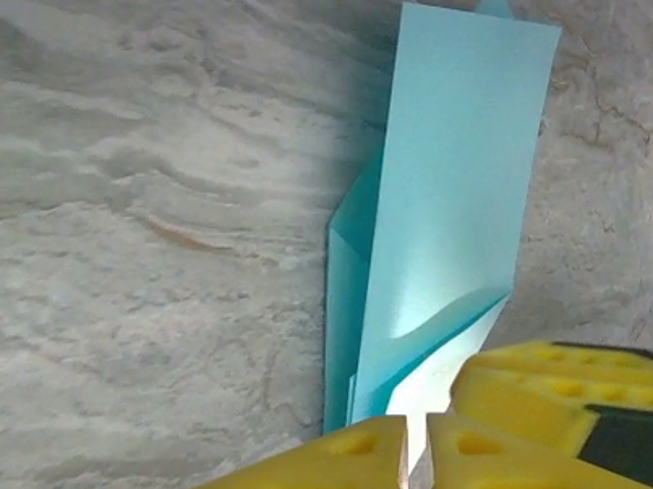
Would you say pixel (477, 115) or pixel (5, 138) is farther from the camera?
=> Pixel (477, 115) is more distant.
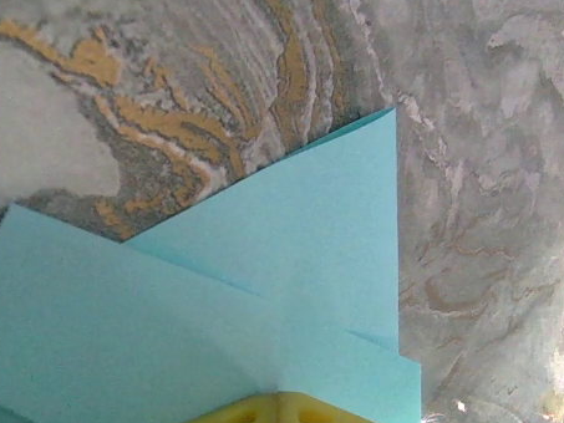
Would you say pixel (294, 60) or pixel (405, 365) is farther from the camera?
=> Pixel (405, 365) is more distant.
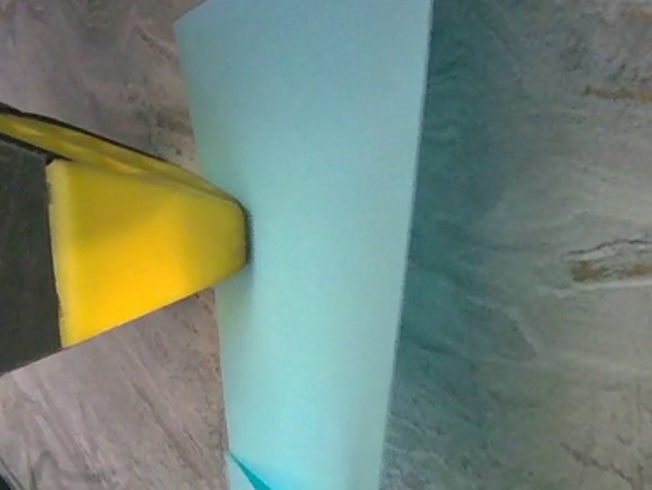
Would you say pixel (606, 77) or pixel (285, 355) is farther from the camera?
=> Pixel (285, 355) is more distant.
